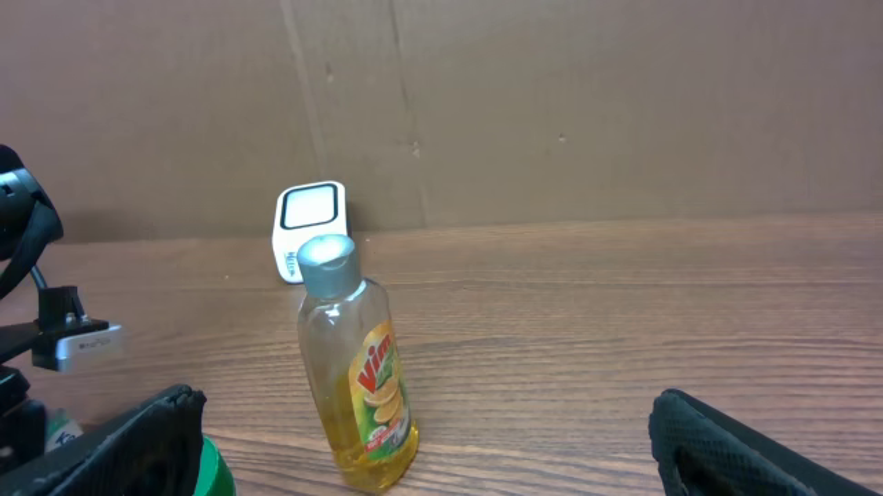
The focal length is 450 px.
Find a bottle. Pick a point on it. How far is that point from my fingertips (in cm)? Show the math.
Where the fingertips would meet: pixel (436, 410), depth: about 9.5 cm
Bottle: pixel (345, 324), depth: about 24.0 cm
Forward = object depth - fingertip depth = 24.0 - 9.5 = 14.5 cm
Right of the fingertips: about -4.9 cm
Down from the fingertips: about 0.7 cm
Distance = sqrt(forward^2 + right^2 + down^2) = sqrt(14.5^2 + (-4.9)^2 + 0.7^2) = 15.3 cm
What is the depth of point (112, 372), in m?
0.432
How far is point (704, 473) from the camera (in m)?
0.078
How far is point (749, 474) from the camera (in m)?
0.066
